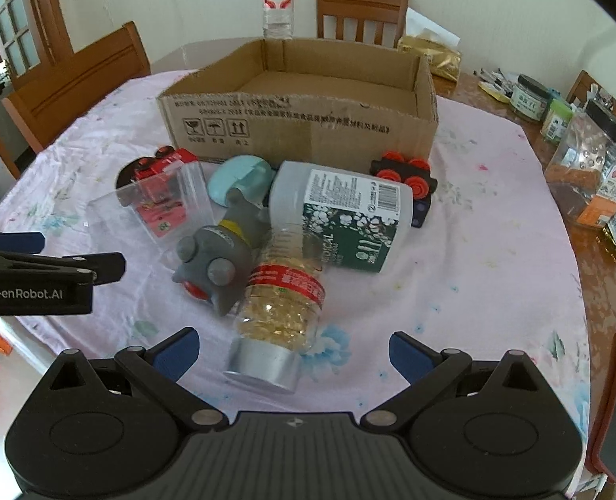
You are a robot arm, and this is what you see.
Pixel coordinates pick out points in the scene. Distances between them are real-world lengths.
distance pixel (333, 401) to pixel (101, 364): 12.6 cm
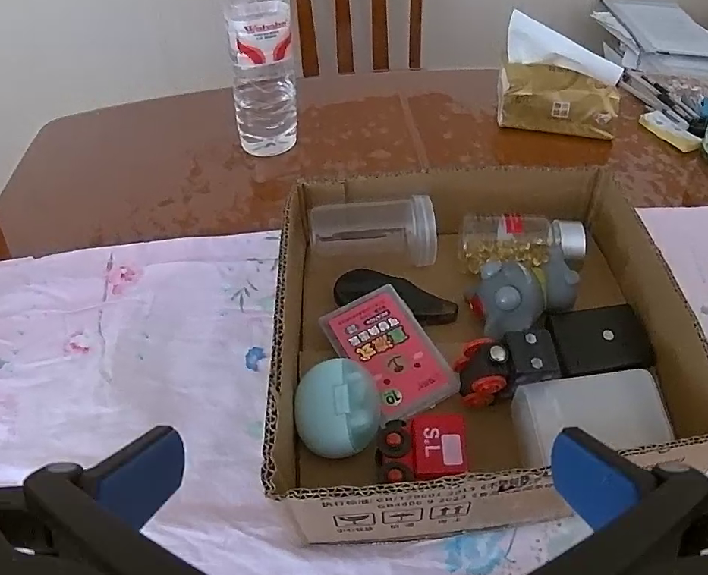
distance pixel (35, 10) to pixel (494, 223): 129.2 cm
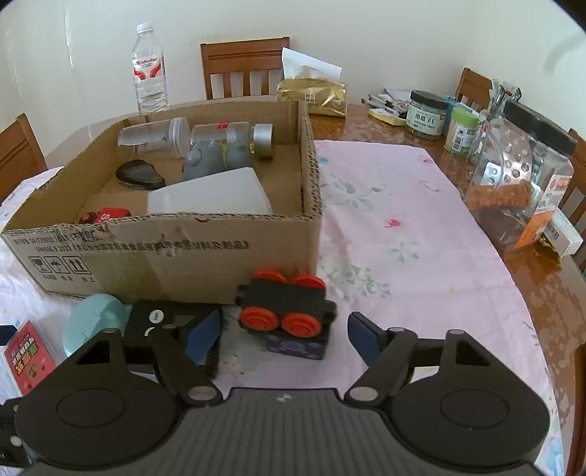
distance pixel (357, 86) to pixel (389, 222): 118.1 cm
